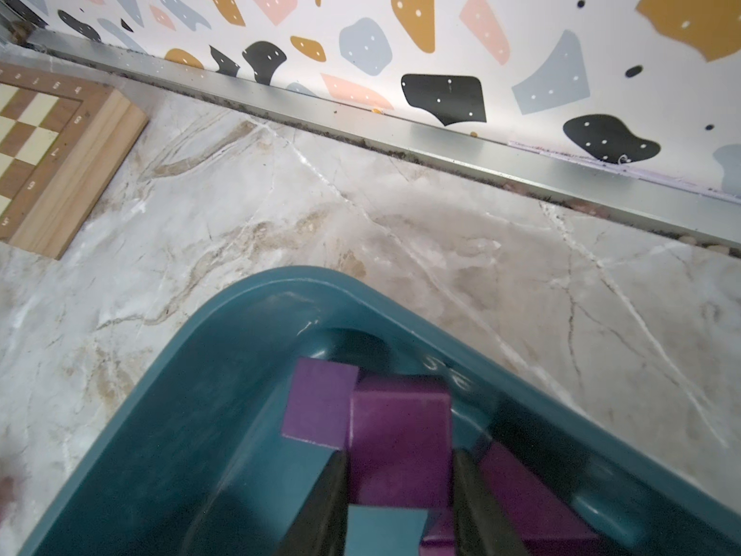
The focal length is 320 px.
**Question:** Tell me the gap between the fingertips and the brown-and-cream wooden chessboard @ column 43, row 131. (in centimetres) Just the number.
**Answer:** 32.2

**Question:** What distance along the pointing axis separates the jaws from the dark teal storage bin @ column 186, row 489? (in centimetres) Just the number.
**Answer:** 2.5

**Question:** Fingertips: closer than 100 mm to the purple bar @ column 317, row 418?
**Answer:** Yep

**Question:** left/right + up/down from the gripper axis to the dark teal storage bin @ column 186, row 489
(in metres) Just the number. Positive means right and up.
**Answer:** -0.095, -0.050

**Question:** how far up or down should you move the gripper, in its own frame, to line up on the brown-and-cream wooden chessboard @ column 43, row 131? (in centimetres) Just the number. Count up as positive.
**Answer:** 7.6

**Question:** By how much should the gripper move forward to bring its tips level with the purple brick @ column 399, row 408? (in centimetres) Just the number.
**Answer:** 0.5

